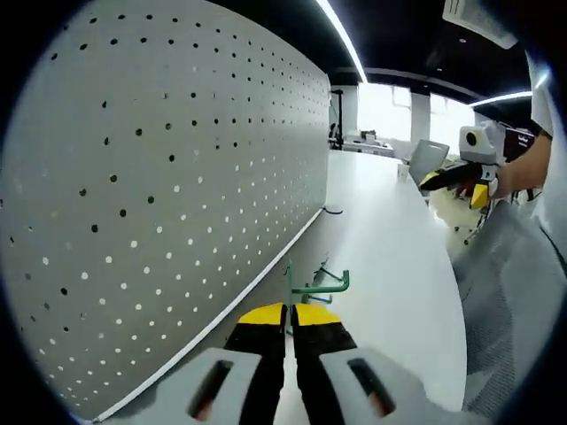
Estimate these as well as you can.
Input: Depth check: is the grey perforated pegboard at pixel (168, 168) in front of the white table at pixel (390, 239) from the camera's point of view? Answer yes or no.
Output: yes
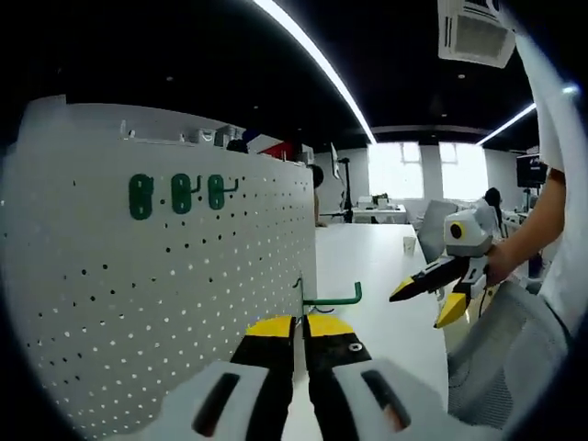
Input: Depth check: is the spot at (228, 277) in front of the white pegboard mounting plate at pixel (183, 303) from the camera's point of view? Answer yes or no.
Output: no
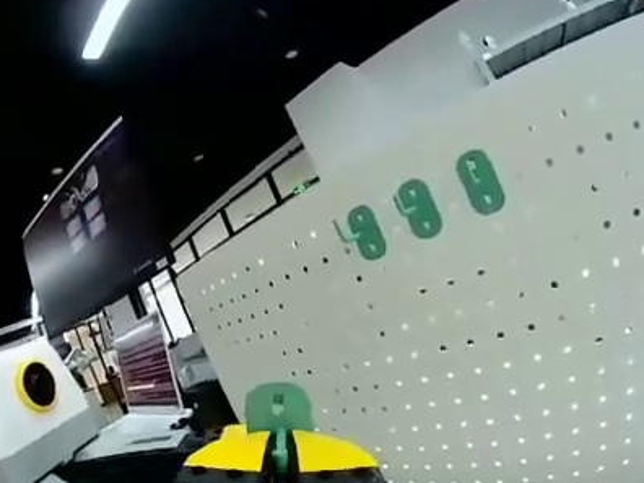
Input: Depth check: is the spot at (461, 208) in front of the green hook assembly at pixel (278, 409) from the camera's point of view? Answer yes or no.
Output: no
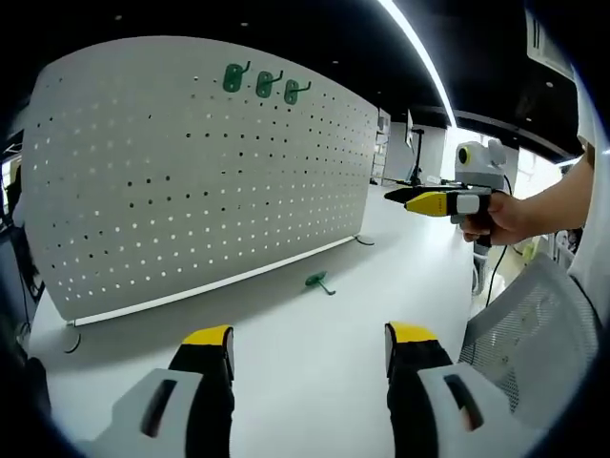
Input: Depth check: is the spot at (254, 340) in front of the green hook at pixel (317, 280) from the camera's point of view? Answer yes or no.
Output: yes
